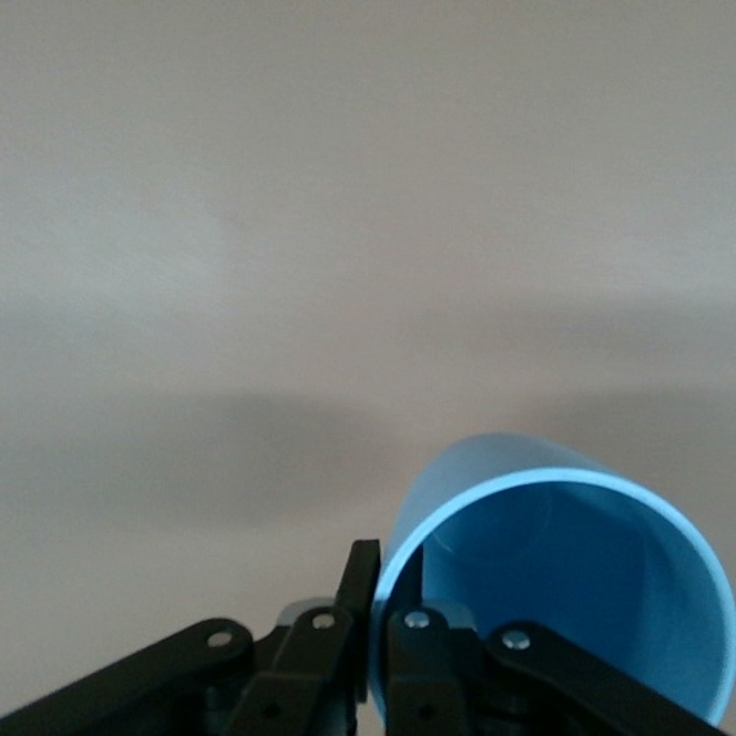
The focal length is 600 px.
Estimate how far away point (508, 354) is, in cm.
34.0
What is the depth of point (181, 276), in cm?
32.3
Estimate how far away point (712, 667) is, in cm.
13.7
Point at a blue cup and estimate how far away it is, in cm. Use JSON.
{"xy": [531, 532], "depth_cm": 25.5}
